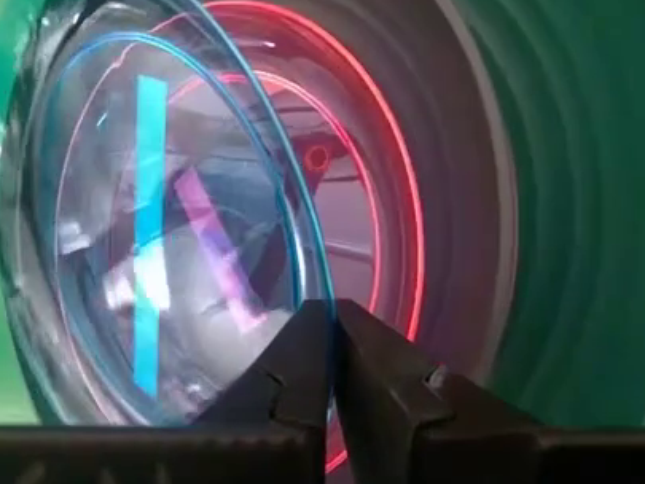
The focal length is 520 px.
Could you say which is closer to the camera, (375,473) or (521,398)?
(375,473)

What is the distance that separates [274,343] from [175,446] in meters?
0.049

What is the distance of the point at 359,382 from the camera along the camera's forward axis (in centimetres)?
8.3

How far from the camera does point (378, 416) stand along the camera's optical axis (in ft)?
0.241

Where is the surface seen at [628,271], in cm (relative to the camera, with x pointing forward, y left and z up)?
(13.1, -7.4, -0.7)

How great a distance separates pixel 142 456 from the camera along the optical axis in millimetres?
34

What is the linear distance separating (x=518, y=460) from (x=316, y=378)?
0.034 meters

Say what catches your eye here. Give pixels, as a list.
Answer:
- clear cyan plate [139, 198]

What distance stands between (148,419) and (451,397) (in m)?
0.113

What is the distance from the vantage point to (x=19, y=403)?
27.6cm

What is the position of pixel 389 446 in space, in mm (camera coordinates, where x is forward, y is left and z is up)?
(70, -9, -27)

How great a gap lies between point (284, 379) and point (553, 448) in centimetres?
3.9

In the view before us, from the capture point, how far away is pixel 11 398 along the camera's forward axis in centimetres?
28.0

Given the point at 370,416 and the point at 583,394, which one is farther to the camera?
the point at 583,394

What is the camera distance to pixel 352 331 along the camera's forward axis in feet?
0.291

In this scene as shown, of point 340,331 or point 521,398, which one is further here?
point 521,398

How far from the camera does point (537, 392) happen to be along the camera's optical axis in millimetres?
141

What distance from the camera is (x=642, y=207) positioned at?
0.425 feet
